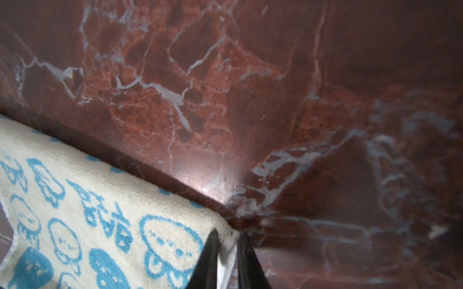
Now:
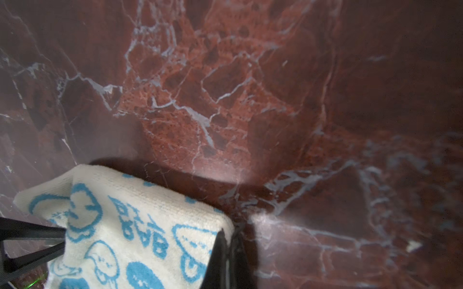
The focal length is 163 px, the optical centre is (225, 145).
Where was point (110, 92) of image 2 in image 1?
[70, 77]
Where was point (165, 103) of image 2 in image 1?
[131, 82]
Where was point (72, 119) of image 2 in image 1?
[37, 113]
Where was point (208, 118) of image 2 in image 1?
[180, 95]
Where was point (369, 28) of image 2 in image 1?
out of view
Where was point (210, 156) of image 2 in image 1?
[187, 141]
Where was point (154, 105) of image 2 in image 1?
[119, 86]
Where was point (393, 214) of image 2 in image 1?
[411, 194]
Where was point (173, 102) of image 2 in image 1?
[139, 79]
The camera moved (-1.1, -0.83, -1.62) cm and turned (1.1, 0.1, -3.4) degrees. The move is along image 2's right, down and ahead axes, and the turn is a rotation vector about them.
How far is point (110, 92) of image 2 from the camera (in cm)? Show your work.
Match in image 1: (70, 77)
Lens distortion: small
With the camera's turn undone = (70, 77) rotated by (-1.1, -0.1, 3.4) degrees = (75, 72)
Shift in x = 75 - 110 = -35 px
Pixels from centre = 75 - 225 = -150 px
Depth = (focal length · move right - pixels from centre · move ahead) / shift = (163 · (-1.1) - (-150) · (-1.62)) / (-35) = (-179.3 - 243) / (-35) = -422.3 / (-35) = 12.1 cm
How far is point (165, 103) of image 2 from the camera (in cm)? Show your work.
Match in image 1: (131, 82)
Lens distortion: small
With the camera's turn undone = (131, 82) rotated by (-1.1, -0.1, 3.4) degrees = (135, 80)
Shift in x = 135 - 165 = -30 px
Pixels from centre = 135 - 225 = -90 px
Depth = (focal length · move right - pixels from centre · move ahead) / shift = (163 · (-1.1) - (-90) · (-1.62)) / (-30) = (-179.3 - 145.8) / (-30) = -325.1 / (-30) = 10.8 cm
